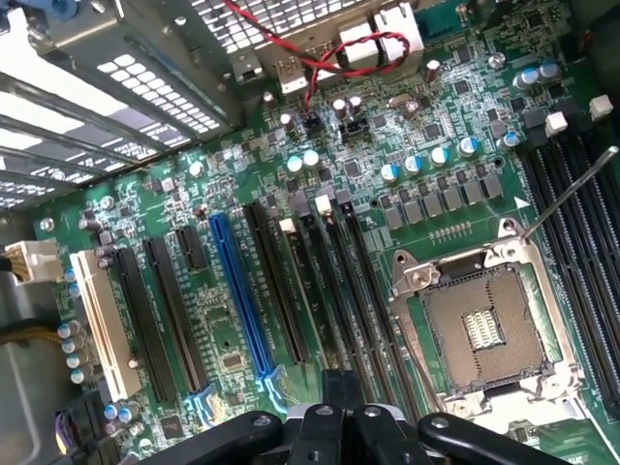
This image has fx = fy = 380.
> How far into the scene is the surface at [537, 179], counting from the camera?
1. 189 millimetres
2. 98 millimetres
1. 189 millimetres
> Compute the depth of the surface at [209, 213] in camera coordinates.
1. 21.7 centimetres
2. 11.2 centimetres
1. 21.7 centimetres
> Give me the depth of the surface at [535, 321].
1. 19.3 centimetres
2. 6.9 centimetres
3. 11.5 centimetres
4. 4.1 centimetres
1. 19.3 centimetres
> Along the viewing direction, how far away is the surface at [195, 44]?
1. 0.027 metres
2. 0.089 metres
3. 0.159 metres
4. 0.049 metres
3. 0.159 metres
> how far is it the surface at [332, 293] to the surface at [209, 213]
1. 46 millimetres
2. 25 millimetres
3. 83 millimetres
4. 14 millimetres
3. 83 millimetres
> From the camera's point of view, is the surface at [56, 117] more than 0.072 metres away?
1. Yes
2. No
1. Yes
